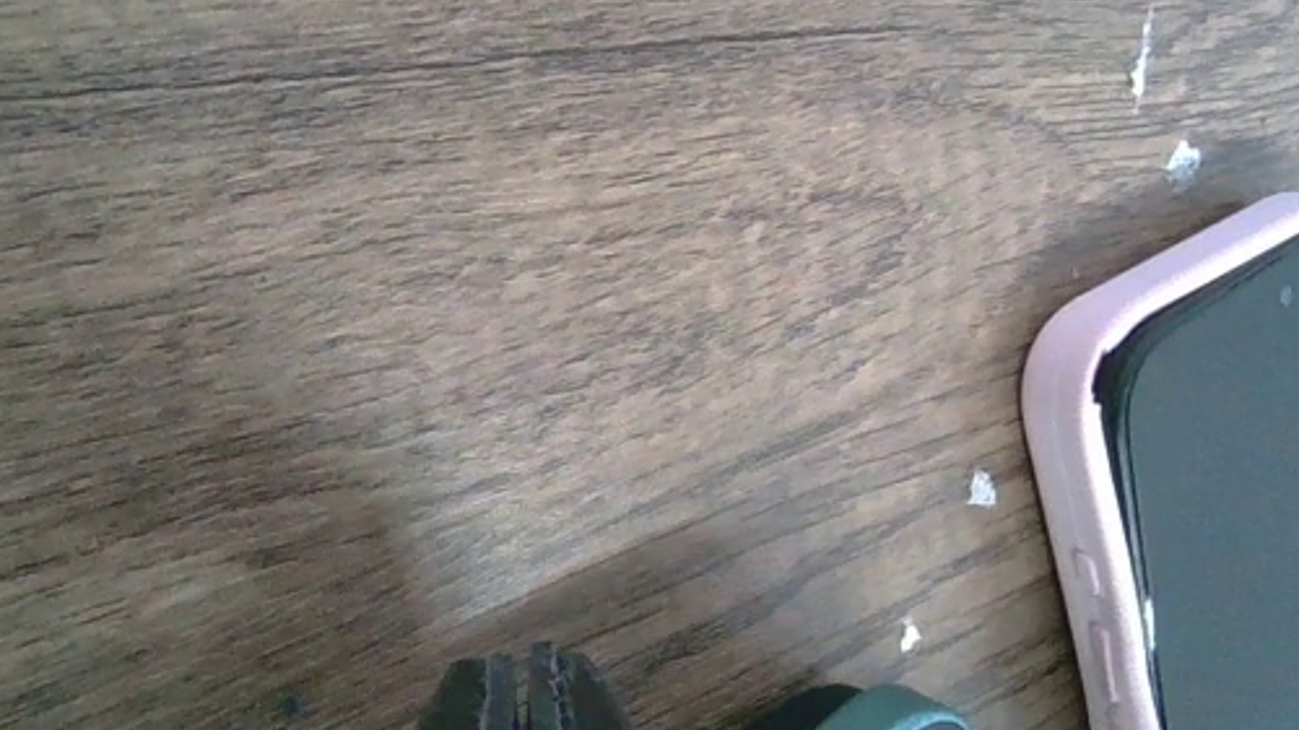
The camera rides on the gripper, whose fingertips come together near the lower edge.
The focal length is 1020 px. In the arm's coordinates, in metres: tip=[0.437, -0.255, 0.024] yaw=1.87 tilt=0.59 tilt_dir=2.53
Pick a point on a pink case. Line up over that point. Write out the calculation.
Pink case: pixel (1058, 388)
Spot straight below the gripper: (462, 666)
Offset right in the picture ≈ 0.086 m
Offset up in the picture ≈ 0.025 m
Picture right, in the arm's axes = (cos(yaw), sin(yaw)) = (cos(1.87), sin(1.87)) = (-0.295, 0.956)
Picture up, in the arm's axes = (-sin(yaw), cos(yaw)) = (-0.956, -0.295)
Move = offset right * picture right + offset up * picture up = 0.086 * (-0.295, 0.956) + 0.025 * (-0.956, -0.295) = (-0.049, 0.075) m
Target = tip + move = (0.437, -0.255) + (-0.049, 0.075) = (0.388, -0.180) m
Distance to move = sqrt((-0.049)^2 + 0.075^2) = 0.090 m
Already lined up (within 0.02 m)? 0.090 >= 0.02, so no
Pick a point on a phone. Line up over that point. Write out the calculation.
Phone: pixel (1178, 390)
Spot straight below the gripper: (462, 666)
Offset right in the picture ≈ 0.104 m
Offset up in the picture ≈ 0.024 m
Picture right, in the arm's axes = (cos(yaw), sin(yaw)) = (cos(1.87), sin(1.87)) = (-0.295, 0.956)
Picture up, in the arm's axes = (-sin(yaw), cos(yaw)) = (-0.956, -0.295)
Move = offset right * picture right + offset up * picture up = 0.104 * (-0.295, 0.956) + 0.024 * (-0.956, -0.295) = (-0.054, 0.092) m
Target = tip + move = (0.437, -0.255) + (-0.054, 0.092) = (0.383, -0.163) m
Distance to move = sqrt((-0.054)^2 + 0.092^2) = 0.107 m
Already lined up (within 0.02 m)? 0.107 >= 0.02, so no
